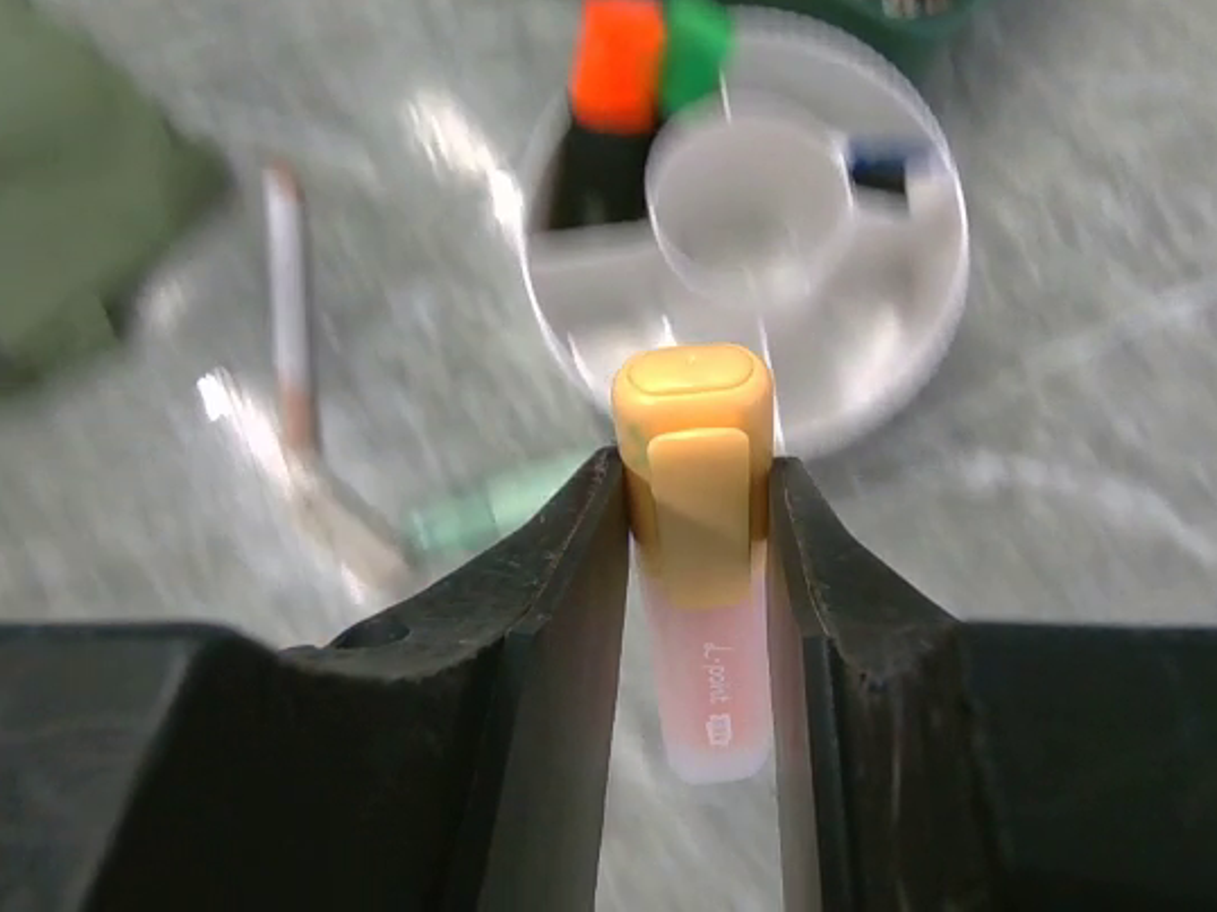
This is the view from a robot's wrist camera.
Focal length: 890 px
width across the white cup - 62 mm.
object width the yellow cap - 21 mm.
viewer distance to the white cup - 304 mm.
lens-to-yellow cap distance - 126 mm.
